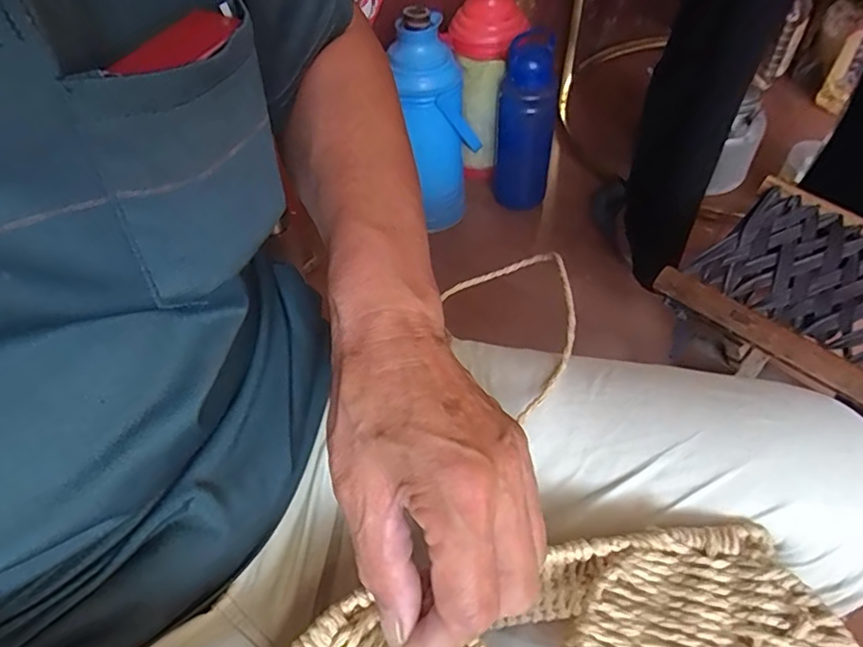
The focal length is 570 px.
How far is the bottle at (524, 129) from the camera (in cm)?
106.4
